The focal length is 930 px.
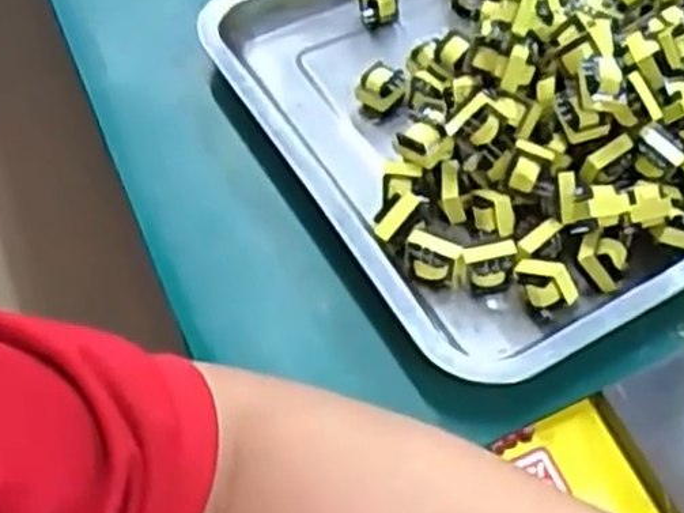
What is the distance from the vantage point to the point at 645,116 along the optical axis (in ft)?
1.39

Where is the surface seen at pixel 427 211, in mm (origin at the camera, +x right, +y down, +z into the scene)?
(43, -22, 459)

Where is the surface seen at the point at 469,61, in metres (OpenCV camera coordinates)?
(0.066, -0.100, 0.476)

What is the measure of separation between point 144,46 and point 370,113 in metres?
0.14

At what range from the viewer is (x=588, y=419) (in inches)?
15.66

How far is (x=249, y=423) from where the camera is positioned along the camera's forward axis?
0.33 meters

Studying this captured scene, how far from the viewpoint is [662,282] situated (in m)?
0.40

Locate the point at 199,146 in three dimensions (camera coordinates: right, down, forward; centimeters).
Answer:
(-7.0, -5.6, 49.1)

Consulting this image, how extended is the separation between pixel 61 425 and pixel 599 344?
225mm

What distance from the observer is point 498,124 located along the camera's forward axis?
0.43 m

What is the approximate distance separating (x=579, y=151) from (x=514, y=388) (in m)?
0.13

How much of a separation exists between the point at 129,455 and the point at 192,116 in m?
0.27

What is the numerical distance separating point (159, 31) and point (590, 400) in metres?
0.33

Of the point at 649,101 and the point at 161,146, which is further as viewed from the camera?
the point at 161,146

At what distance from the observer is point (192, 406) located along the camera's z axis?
317mm

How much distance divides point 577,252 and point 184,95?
0.24m

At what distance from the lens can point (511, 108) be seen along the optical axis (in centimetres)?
44.3

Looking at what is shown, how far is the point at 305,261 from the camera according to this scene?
44.0 cm

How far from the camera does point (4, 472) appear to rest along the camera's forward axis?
250 millimetres
